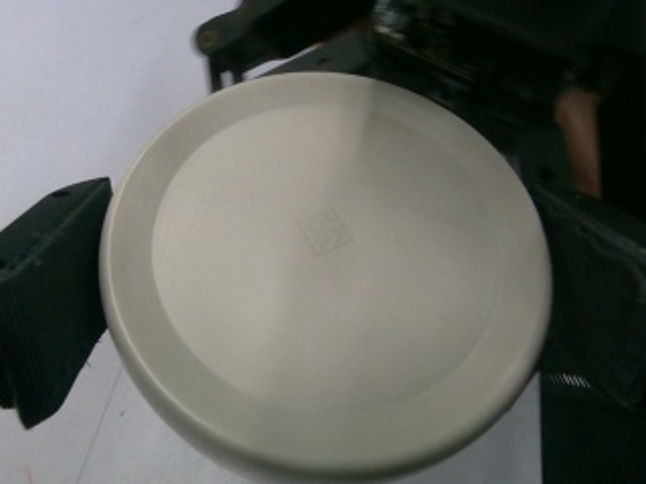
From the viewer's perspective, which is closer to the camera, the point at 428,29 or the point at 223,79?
the point at 428,29

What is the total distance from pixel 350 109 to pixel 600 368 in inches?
2.59

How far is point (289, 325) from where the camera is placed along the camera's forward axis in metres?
0.074

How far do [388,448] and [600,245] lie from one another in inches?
1.92

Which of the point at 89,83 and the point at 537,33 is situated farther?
the point at 89,83

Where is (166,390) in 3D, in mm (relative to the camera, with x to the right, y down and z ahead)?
(-24, 23, 66)

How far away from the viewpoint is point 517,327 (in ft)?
0.252

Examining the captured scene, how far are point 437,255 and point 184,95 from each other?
0.254m

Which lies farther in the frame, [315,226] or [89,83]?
[89,83]

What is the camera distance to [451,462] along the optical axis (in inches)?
8.02

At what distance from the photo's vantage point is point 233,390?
0.224 feet

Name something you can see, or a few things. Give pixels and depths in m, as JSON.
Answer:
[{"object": "lid", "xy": [326, 267], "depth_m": 0.080}]

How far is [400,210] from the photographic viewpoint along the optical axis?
0.280 ft

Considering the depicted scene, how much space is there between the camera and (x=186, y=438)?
6.5 cm

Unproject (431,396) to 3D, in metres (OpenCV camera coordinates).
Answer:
(0.017, 0.024, 0.071)

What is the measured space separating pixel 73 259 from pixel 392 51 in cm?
8.4

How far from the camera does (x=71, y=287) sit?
0.241ft

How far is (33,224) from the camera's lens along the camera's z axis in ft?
0.237
